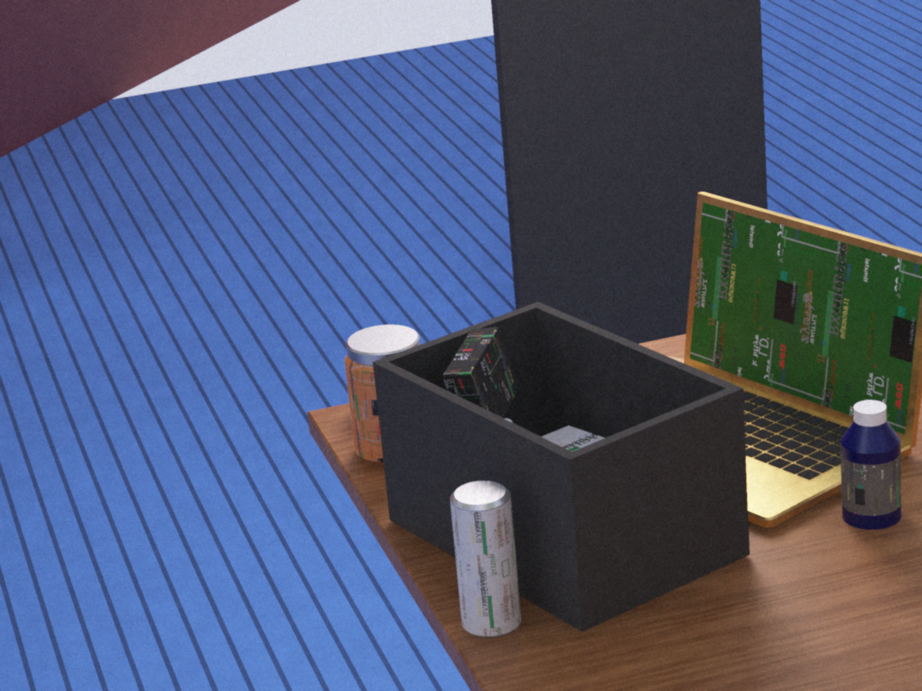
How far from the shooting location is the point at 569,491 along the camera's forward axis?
2.036 meters

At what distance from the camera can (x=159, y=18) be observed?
6938 mm

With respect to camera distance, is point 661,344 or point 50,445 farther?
point 50,445

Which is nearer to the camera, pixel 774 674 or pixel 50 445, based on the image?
pixel 774 674

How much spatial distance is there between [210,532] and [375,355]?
1.919m

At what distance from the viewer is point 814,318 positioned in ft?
7.925

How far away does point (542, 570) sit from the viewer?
2.111 m

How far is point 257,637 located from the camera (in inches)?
152.77

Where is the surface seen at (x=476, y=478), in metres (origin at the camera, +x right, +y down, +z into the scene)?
(0.014, 0.122, 2.157)

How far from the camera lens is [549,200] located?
4524 mm

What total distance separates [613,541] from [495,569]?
0.108 metres

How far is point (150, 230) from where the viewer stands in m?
5.730

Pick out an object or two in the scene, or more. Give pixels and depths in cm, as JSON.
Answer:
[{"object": "box", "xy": [482, 371], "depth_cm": 222.3}, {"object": "bottle", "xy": [870, 469], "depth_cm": 219.5}]

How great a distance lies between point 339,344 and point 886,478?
2.861 metres

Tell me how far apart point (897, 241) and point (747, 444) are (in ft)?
9.774

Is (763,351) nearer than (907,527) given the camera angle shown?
No

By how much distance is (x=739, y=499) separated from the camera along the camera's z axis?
2162mm

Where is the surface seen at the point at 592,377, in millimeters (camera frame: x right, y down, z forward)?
(127, 31, 2296)
